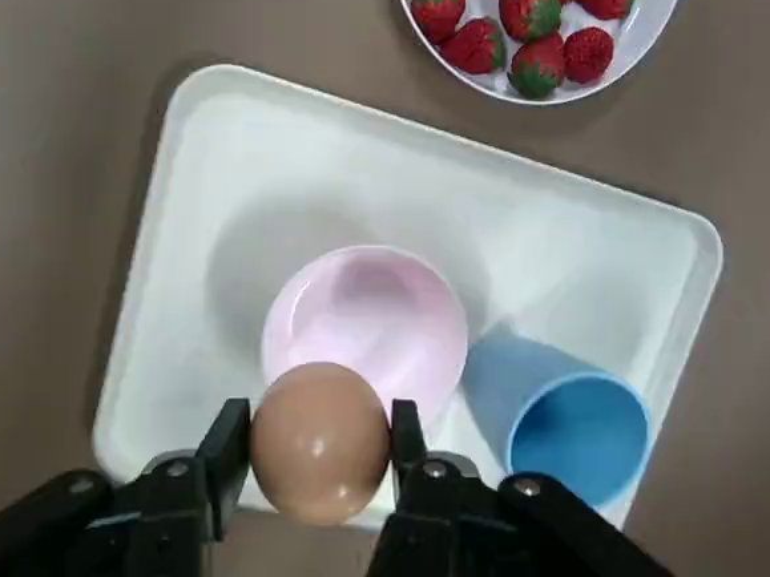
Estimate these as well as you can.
Is the bowl at x=367, y=318 sitting left or right of the fingertips?
Answer:
Right, as far as I can tell.
What is the separation between the fingertips and the brown egg at x=319, y=443, in mm?
Answer:
It measures 27 millimetres.
Forward distance along the tool axis, fingertips to the bowl at x=367, y=318, in mm?
Answer:
It's 170 millimetres.
